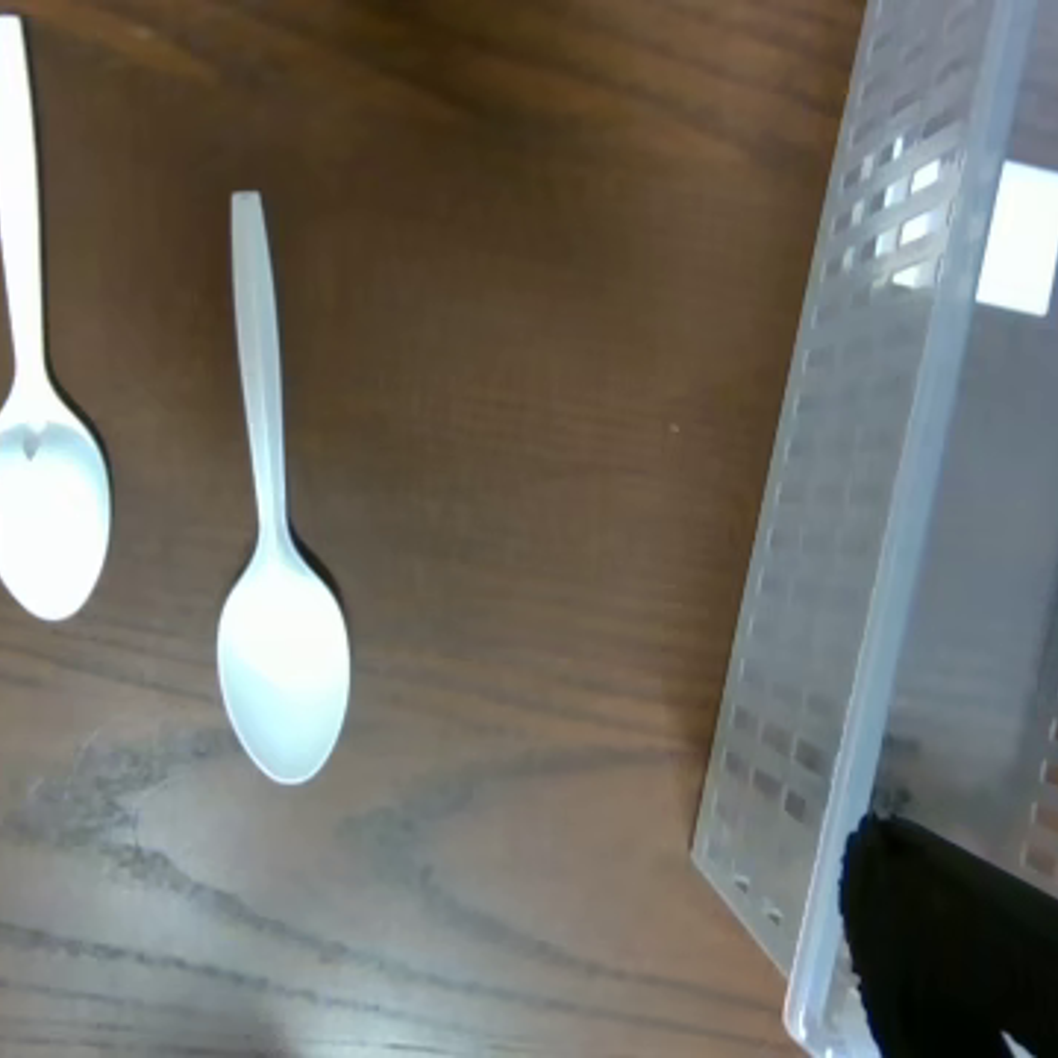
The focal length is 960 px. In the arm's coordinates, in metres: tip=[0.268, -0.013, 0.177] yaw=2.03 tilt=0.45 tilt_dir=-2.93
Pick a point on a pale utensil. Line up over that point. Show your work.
Pale utensil: pixel (283, 659)
Going straight down, the gripper lands at: (309, 633)
Gap right in the image ≈ -0.008 m
Gap up in the image ≈ -0.009 m
Image right, in the arm's axes = (cos(yaw), sin(yaw)) = (cos(2.03), sin(2.03)) = (-0.443, 0.896)
Image up, in the arm's axes = (-sin(yaw), cos(yaw)) = (-0.896, -0.443)
Move = gap right × image right + gap up × image up = -0.008 × (-0.443, 0.896) + (-0.009) × (-0.896, -0.443) = (0.012, -0.003) m
Goal = tip + move = (0.268, -0.013) + (0.012, -0.003) = (0.280, -0.016) m
Distance to move = √(0.012² + (-0.003)²) = 0.012 m
Lined up already (within 0.02 m)? 0.012 < 0.02, so yes
